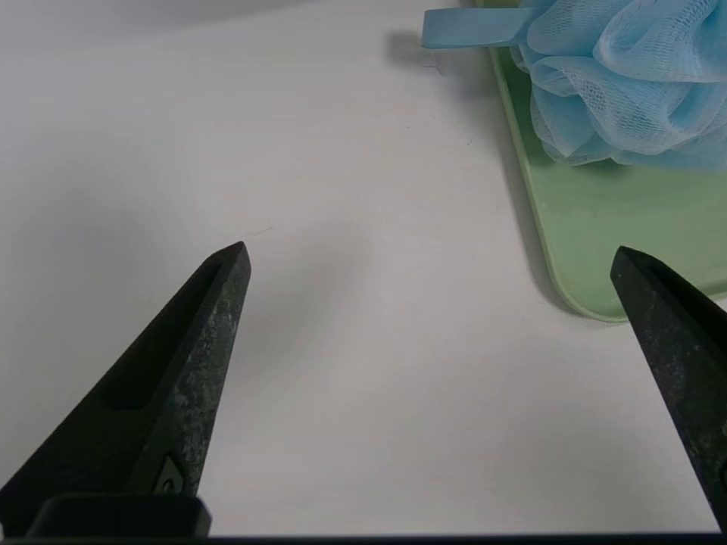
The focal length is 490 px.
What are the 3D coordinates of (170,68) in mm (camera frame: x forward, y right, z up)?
(292, -112, 120)

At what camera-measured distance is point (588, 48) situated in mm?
203

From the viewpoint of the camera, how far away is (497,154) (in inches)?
10.88

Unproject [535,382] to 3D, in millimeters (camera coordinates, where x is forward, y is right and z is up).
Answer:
(260, 94, -60)

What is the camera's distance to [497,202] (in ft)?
0.895

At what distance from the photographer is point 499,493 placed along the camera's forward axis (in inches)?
9.98

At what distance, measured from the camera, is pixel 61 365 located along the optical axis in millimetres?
274

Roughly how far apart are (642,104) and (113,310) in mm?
280

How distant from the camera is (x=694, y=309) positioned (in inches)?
3.70

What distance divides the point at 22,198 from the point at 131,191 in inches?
2.45

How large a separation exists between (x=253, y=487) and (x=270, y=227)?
140mm

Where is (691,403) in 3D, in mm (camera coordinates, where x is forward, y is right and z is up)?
(88, 62, -25)

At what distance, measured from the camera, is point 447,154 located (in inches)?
10.94

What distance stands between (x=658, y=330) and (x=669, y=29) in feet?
0.462

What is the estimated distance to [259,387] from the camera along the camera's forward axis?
26.7cm

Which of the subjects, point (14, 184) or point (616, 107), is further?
point (14, 184)

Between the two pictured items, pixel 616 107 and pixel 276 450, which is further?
pixel 276 450

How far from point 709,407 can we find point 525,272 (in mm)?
189

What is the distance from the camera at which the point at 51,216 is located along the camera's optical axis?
0.934 ft

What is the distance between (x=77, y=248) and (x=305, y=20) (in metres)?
0.186

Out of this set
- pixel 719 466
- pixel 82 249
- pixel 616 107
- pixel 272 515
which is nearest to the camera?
pixel 719 466

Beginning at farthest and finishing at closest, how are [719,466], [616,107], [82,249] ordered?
[82,249]
[616,107]
[719,466]

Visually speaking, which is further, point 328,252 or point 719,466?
point 328,252
